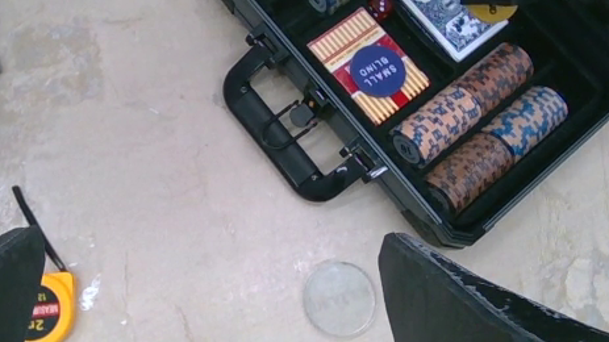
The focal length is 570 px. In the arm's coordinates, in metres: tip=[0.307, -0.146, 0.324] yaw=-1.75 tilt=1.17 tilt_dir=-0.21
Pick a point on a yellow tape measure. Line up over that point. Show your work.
Yellow tape measure: pixel (55, 312)
Going straight down, the gripper lands at: (201, 308)
Offset right in the image ~ -0.107 m
Offset up in the image ~ -0.005 m
Image right, in the arm's axes = (cos(yaw), sin(yaw)) = (cos(-1.75), sin(-1.75)) = (-0.178, -0.984)
Image up, in the arm's axes = (-sin(yaw), cos(yaw)) = (0.984, -0.178)
Move = offset right * image right + offset up * image up = -0.107 * (-0.178, -0.984) + (-0.005) * (0.984, -0.178) = (0.014, 0.106) m
Target = tip + move = (0.307, -0.146) + (0.014, 0.106) = (0.321, -0.040) m
Distance to move = sqrt(0.014**2 + 0.106**2) = 0.107 m
Lined up before the move (within 0.02 m)? 0.107 >= 0.02, so no
